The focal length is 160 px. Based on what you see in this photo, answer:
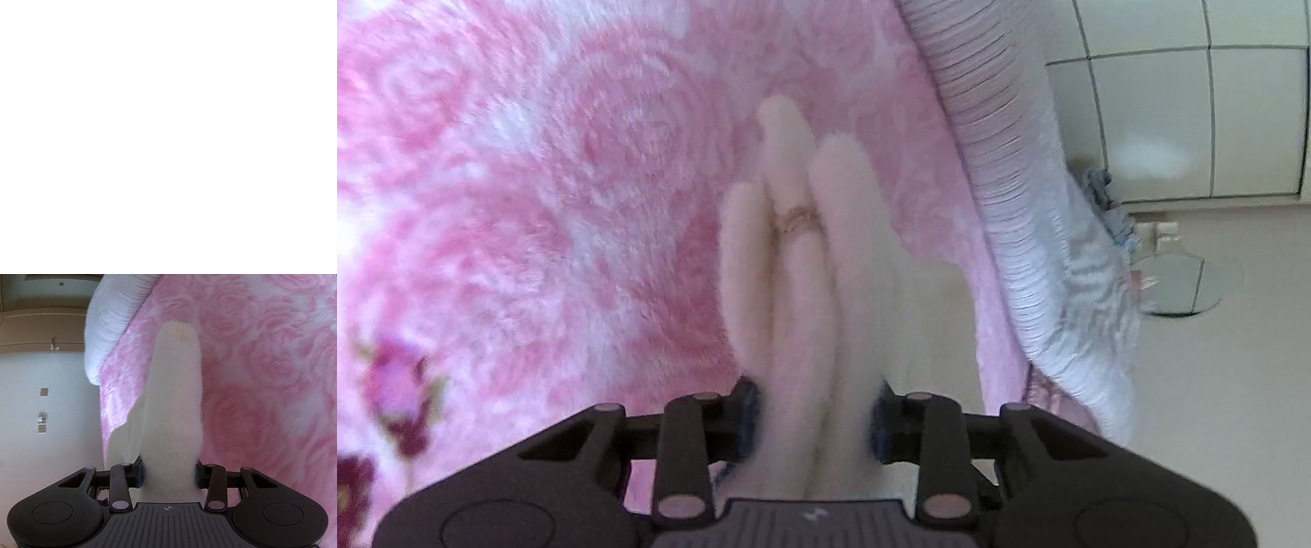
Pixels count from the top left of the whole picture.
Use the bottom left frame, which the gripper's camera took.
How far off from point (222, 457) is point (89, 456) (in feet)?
5.365

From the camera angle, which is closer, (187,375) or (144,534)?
(144,534)

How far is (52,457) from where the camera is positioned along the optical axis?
4.402 ft

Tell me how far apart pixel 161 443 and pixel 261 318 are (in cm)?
21.2

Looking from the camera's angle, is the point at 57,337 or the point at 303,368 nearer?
the point at 303,368

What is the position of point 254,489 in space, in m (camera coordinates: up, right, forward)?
(-0.036, 0.040, 0.062)

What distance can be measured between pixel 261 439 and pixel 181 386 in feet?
0.445

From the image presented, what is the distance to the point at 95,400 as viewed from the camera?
69.09 inches

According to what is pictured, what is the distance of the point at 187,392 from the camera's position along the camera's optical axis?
5.17 inches

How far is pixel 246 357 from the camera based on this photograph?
0.203m

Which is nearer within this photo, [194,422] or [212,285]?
[194,422]

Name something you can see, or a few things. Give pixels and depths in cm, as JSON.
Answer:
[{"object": "plain wall", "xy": [48, 409], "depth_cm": 143.2}]

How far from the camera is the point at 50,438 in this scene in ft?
4.517

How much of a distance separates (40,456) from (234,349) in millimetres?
1866

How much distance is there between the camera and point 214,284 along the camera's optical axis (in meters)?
0.226

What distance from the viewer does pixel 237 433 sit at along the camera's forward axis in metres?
0.219

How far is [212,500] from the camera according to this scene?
0.060m

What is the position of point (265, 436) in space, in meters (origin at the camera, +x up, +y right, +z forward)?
(-0.031, 0.125, 0.182)
